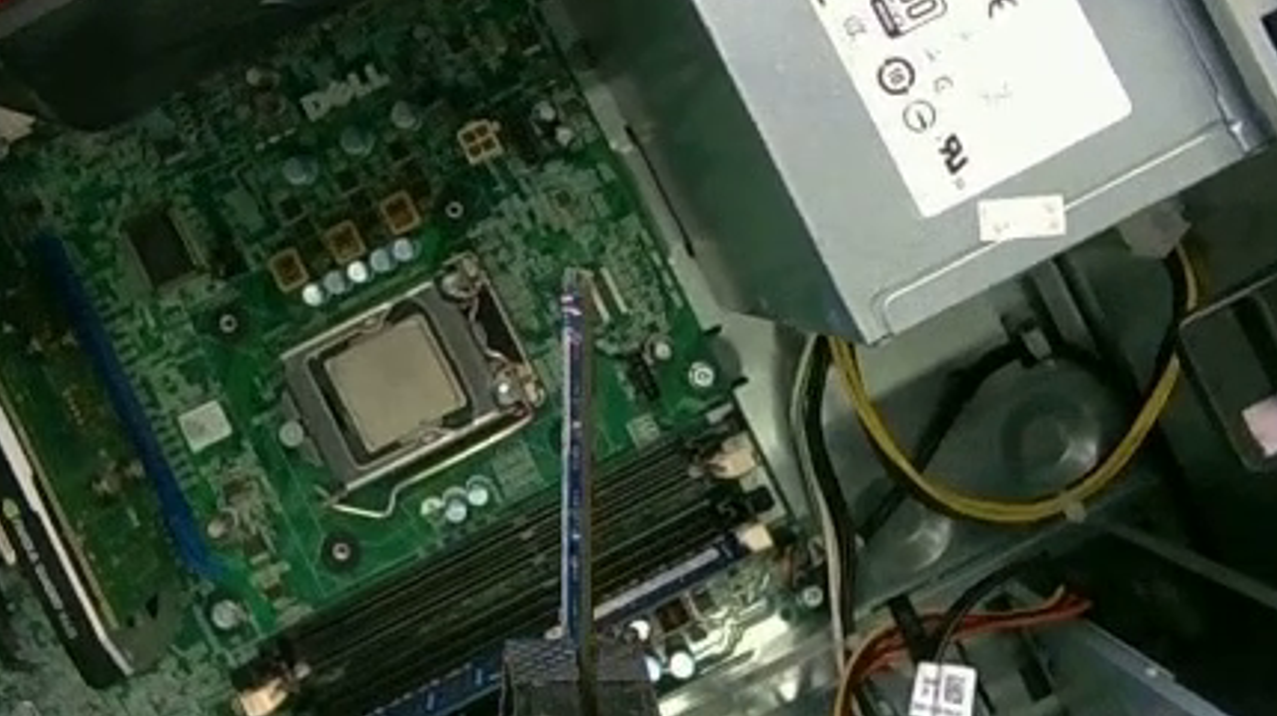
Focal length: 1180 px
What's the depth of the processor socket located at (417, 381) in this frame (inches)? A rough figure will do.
14 in
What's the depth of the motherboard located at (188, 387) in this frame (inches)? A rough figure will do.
14 in
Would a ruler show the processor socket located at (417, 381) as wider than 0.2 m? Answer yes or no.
no
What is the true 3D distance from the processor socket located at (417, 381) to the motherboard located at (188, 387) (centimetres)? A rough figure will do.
7 cm
